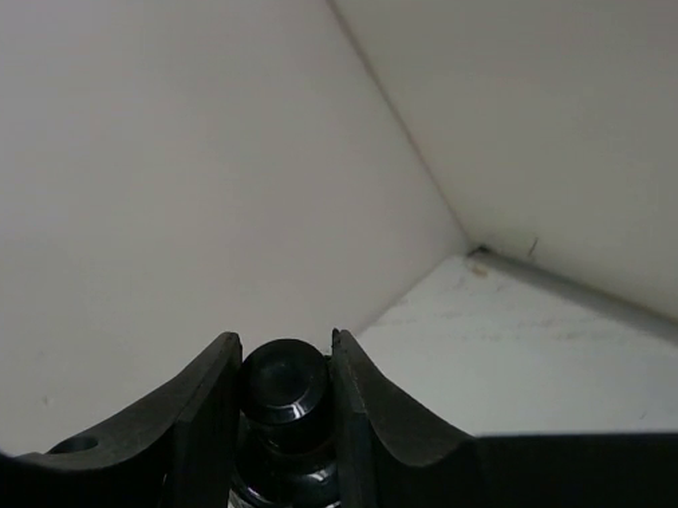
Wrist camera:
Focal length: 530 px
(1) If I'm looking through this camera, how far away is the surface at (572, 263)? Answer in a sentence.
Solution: Along the camera's viewing axis, the surface at (572, 263) is 0.471 m out.
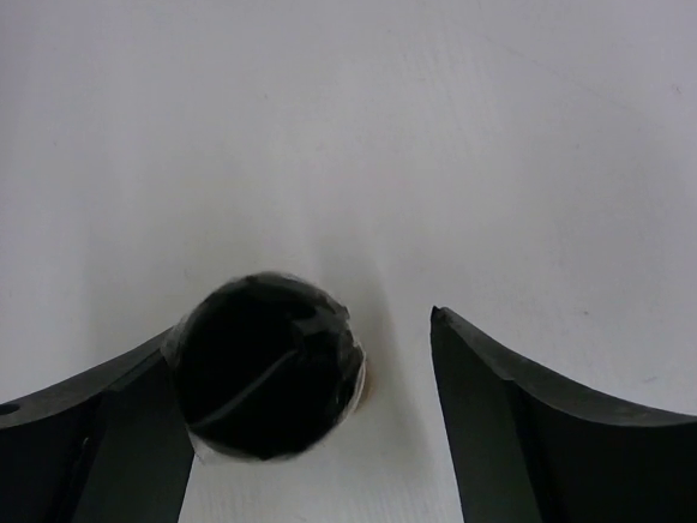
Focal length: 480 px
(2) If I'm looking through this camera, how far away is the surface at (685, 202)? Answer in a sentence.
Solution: Along the camera's viewing axis, the surface at (685, 202) is 0.204 m out.
